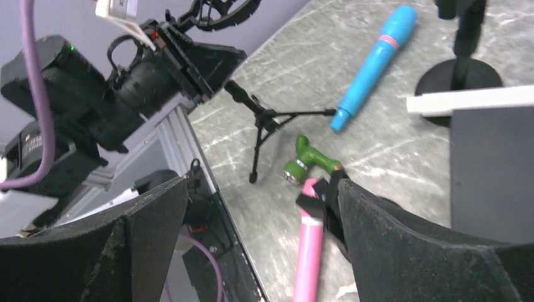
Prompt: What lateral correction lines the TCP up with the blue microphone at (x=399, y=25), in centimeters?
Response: For the fingers to line up with the blue microphone at (x=399, y=25), the hand should shift 21.6 cm to the right.

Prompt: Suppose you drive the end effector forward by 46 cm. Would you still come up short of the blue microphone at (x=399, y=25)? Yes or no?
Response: no

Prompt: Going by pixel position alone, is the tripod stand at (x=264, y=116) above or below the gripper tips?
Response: The tripod stand at (x=264, y=116) appears above the gripper tips in the 2D image.

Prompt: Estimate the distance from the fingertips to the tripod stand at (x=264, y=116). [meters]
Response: From the end effector fingertips to the tripod stand at (x=264, y=116) it is 0.300 m.

